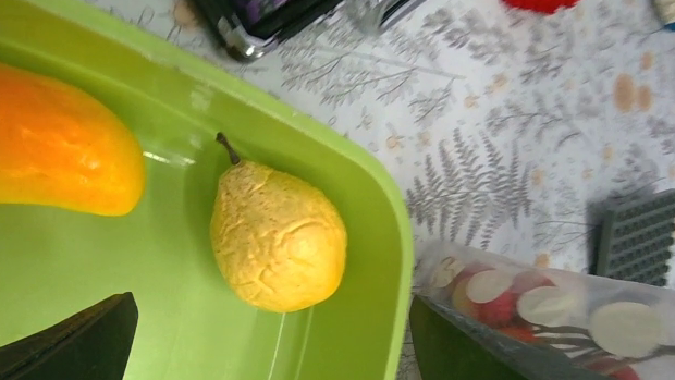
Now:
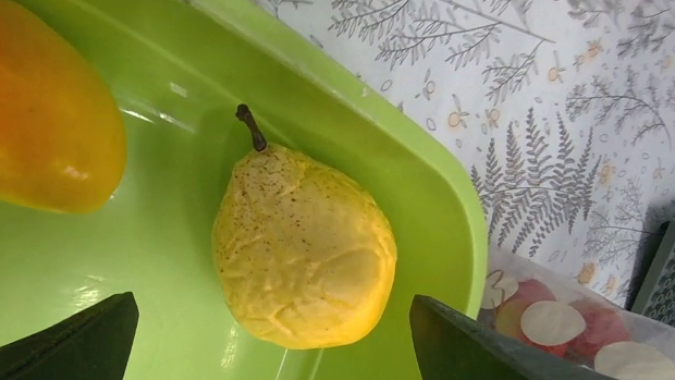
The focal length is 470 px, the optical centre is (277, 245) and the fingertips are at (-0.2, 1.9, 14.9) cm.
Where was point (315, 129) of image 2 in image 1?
[277, 149]
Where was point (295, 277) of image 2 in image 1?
[268, 245]
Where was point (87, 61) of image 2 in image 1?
[120, 119]
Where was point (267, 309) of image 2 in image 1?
[252, 273]
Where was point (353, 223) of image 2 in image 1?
[305, 205]
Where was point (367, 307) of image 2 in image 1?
[324, 265]
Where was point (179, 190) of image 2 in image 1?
[182, 201]
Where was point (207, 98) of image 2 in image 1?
[199, 137]
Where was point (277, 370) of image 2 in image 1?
[277, 335]
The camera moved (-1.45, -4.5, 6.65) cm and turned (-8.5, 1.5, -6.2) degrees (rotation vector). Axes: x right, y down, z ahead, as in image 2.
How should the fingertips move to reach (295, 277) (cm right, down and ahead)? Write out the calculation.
In image 1: (268, 245)
Lens distortion: small
Corrected for the turn = (268, 245) rotated by (8.5, -1.5, 6.2) degrees = (259, 173)
Disparity in y = 173 - 277 = -104 px
Pixels from centre = 173 - 245 = -72 px
Depth = (focal length × move down - pixels from centre × move ahead) / disparity = (470 × (-4.5) - (-72) × 6.65) / (-104) = (-2115 - (-478.8)) / (-104) = -1636.2 / (-104) = 15.7 cm
Right of the camera = (x - centre x) × depth / focal length = (295 - 277) × 15.7 / 470 = 0.6 cm
Down from the camera = (y - centre y) × depth / focal length = (277 - 245) × 15.7 / 470 = 1.1 cm
Offset = (right, down, depth) - fingertips = (0.6, 1.1, 15.7) - (-0.2, 1.9, 14.9) = (0.8, -0.8, 0.8) cm
Between the fingers? maybe
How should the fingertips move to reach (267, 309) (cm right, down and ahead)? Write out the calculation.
In image 1: (252, 273)
Lens distortion: small
Corrected for the turn = (252, 273) rotated by (8.5, -1.5, 6.2) degrees = (240, 200)
Disparity in y = 200 - 309 = -109 px
Pixels from centre = 200 - 245 = -45 px
Depth = (focal length × move down - pixels from centre × move ahead) / disparity = (470 × (-4.5) - (-45) × 6.65) / (-109) = (-2115 - (-299.25)) / (-109) = -1815.75 / (-109) = 16.7 cm
Right of the camera = (x - centre x) × depth / focal length = (267 - 277) × 16.7 / 470 = -0.4 cm
Down from the camera = (y - centre y) × depth / focal length = (309 - 245) × 16.7 / 470 = 2.3 cm
Offset = (right, down, depth) - fingertips = (-0.4, 2.3, 16.7) - (-0.2, 1.9, 14.9) = (-0.2, 0.4, 1.8) cm
Between the fingers? maybe
